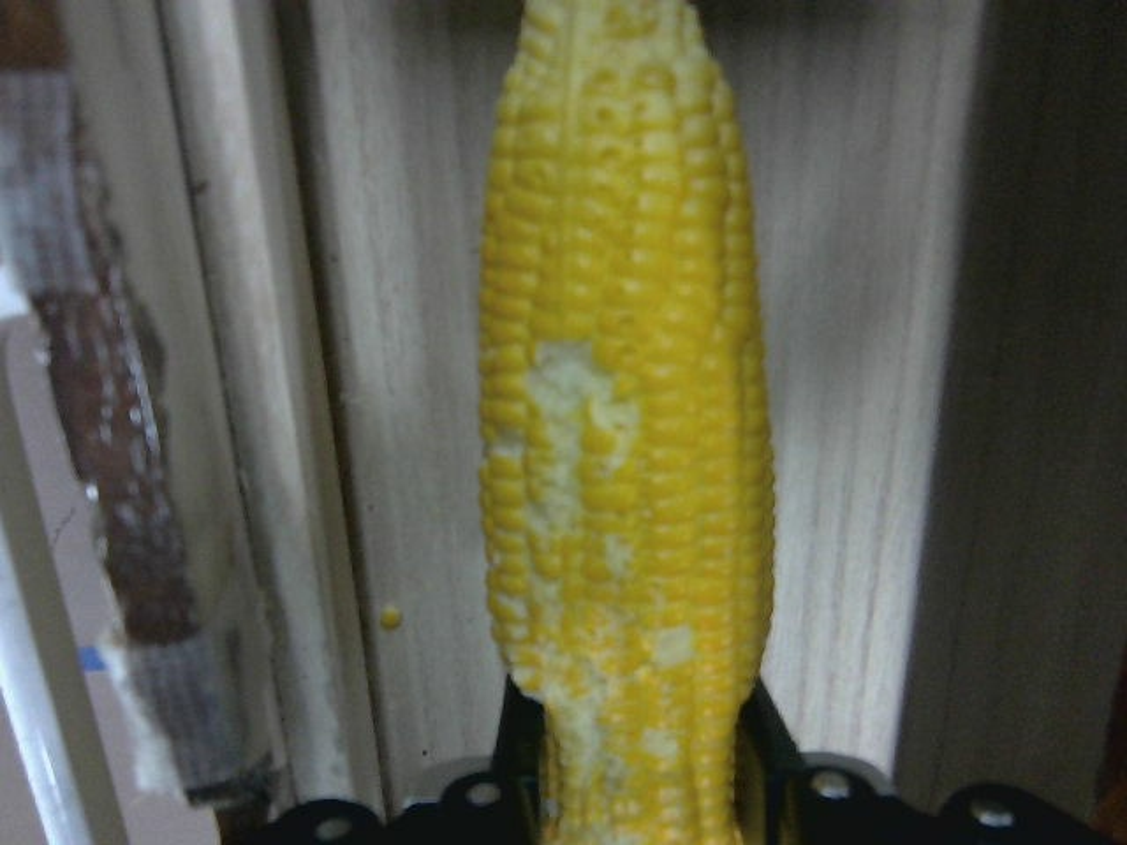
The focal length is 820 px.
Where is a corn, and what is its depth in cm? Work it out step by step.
Pixel: (626, 404)
Endpoints: (481, 422), (768, 422)
Apparent size = 768 - 481 = 287 px
Actual size ~ 4.2 cm
Depth = focal length * actual size / apparent size = 820 * 4.2 / 287 = 12.0 cm
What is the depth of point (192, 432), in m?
0.10
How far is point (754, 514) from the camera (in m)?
0.12
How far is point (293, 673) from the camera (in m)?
0.13
